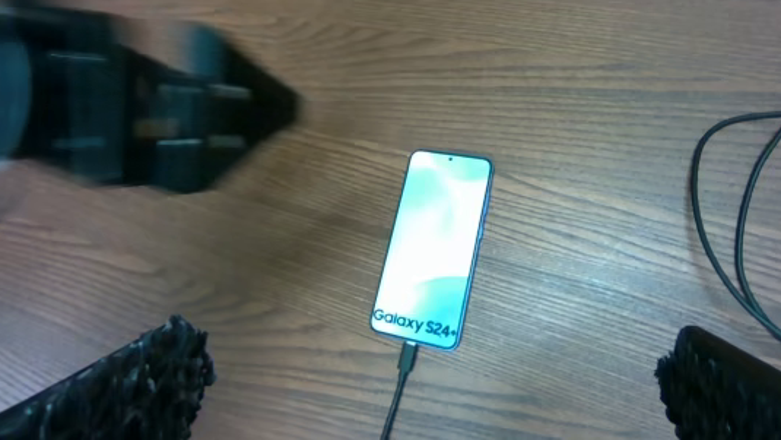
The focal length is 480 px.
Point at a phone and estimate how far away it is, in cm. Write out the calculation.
Location: (421, 306)
Edges: (412, 341), (452, 154)
Size in pixels = sqrt((452 - 412)^2 + (341 - 154)^2) = 191 px
True size ≈ 15.7 cm
Depth = focal length * true size / size in pixels = 480 * 15.7 / 191 = 39.5 cm
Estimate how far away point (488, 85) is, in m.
0.436
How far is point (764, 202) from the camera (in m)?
0.353
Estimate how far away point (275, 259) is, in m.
0.429
